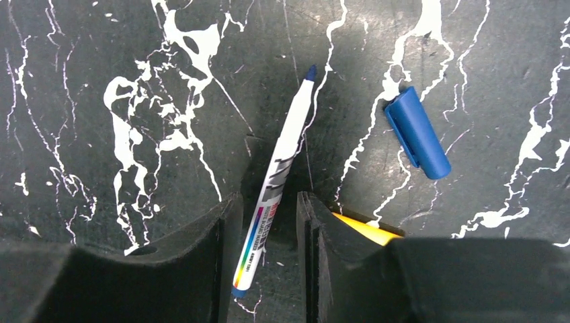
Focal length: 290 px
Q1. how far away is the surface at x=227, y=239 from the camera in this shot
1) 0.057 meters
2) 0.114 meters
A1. 2) 0.114 meters

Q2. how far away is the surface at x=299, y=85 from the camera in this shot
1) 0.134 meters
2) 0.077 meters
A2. 1) 0.134 meters

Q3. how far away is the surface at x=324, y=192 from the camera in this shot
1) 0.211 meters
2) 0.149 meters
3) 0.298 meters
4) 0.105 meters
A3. 2) 0.149 meters

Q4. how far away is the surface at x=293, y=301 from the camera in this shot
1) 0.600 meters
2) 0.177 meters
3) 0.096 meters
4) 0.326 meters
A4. 2) 0.177 meters

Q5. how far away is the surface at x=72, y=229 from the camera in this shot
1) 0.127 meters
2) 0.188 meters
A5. 2) 0.188 meters

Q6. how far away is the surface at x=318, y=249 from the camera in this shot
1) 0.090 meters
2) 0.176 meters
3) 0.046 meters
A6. 1) 0.090 meters

